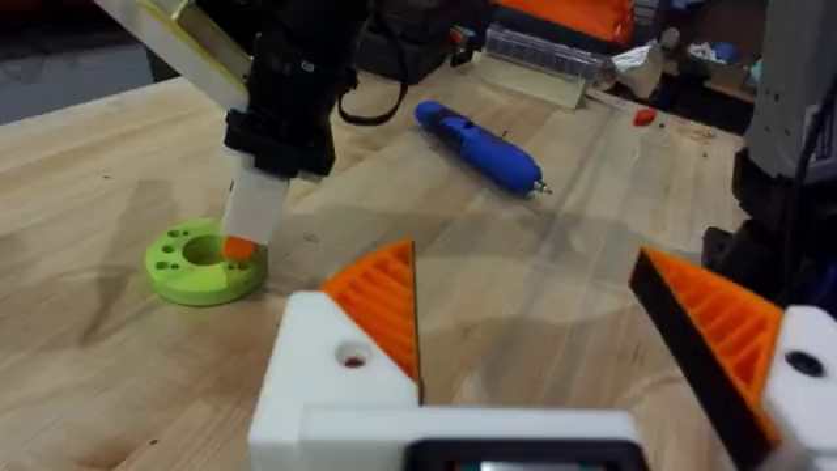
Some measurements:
A gripper closing on the blue screwdriver needs an opening of about 4.3 cm.
Of the two, the blue screwdriver and the green disc, the one nearest the camera is the green disc.
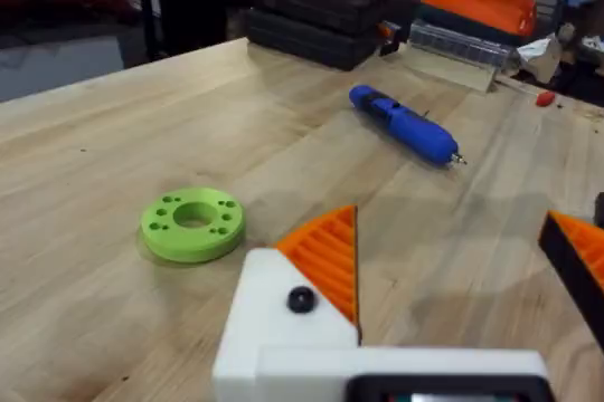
Of the two, the green disc and the blue screwdriver, the one nearest the camera is the green disc.
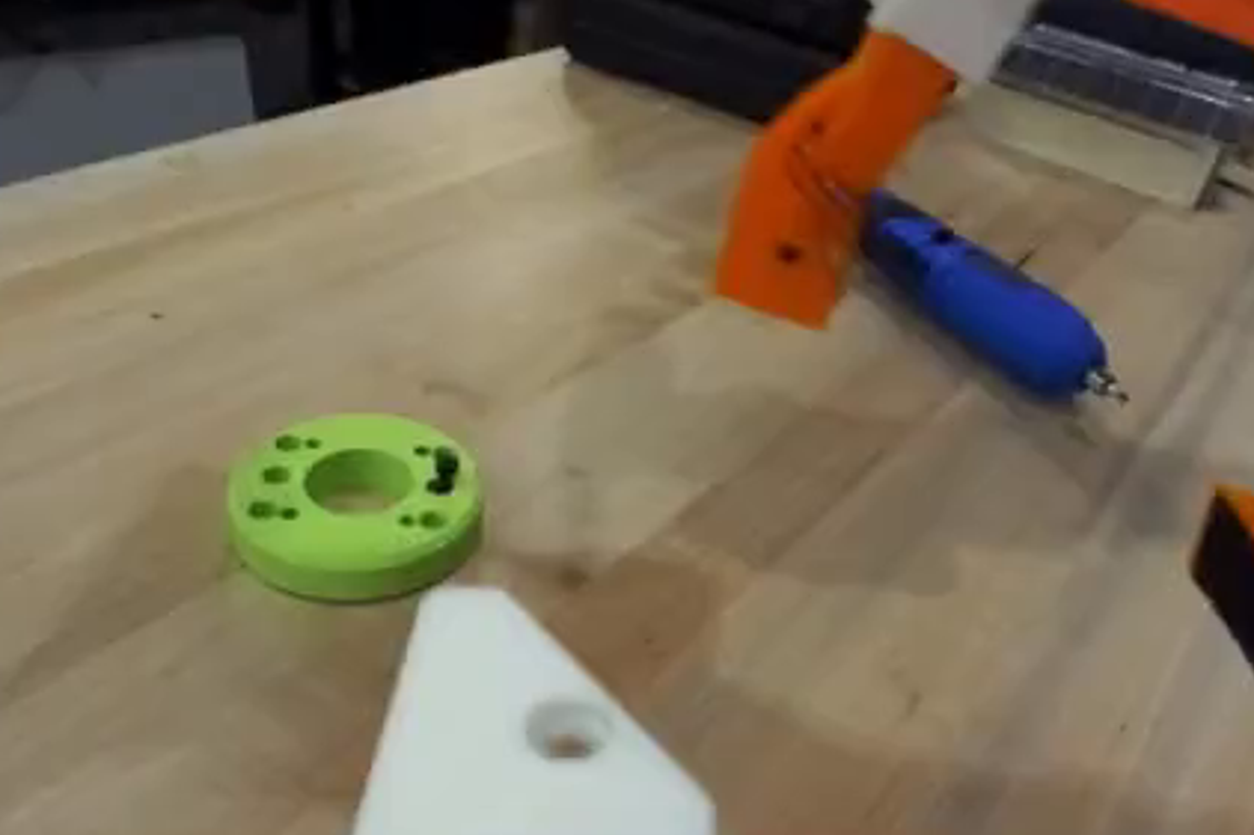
Of the two, the green disc and the blue screwdriver, the one nearest the camera is the green disc.
